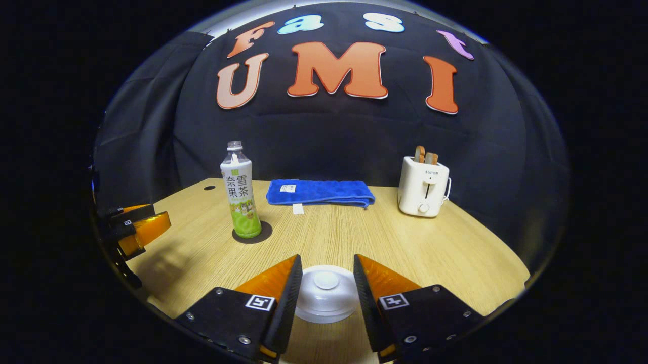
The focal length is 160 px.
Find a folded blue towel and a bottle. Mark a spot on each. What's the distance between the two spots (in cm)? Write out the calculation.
Folded blue towel: at (320, 192), depth ≈ 55.5 cm
Bottle: at (240, 192), depth ≈ 26.2 cm
Difference across the image ≈ 13.5 cm
Depth difference = 55.5 − 26.2 = 29.3 cm
Straight-line distance = √(difference across the image² + depth difference²) = √(13.5² + 29.3²) = 32.3 cm
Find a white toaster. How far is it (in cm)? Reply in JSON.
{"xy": [423, 186], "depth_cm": 40.7}
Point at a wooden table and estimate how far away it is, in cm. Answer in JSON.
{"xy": [415, 247], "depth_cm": 29.7}
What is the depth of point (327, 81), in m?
0.51
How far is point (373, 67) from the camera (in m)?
0.46
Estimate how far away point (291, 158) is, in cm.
66.0
